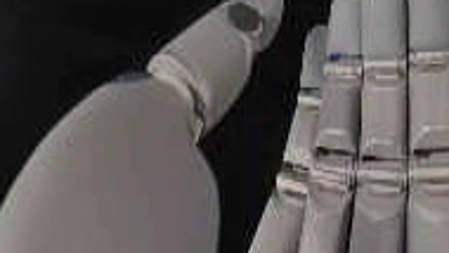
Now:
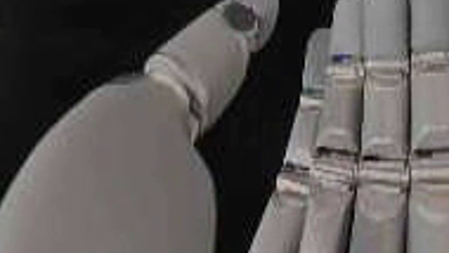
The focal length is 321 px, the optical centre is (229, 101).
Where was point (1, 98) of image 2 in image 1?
[11, 90]
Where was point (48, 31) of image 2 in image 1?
[59, 27]
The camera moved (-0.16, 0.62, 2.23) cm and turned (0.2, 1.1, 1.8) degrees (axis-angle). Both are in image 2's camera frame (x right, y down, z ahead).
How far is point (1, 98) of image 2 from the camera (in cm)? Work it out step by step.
In image 1: (11, 90)
Lens distortion: too large to triangulate
Estimated depth: about 85.3 cm
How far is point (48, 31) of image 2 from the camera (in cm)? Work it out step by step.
In image 1: (59, 27)
Lens distortion: too large to triangulate
Estimated depth: about 89.9 cm
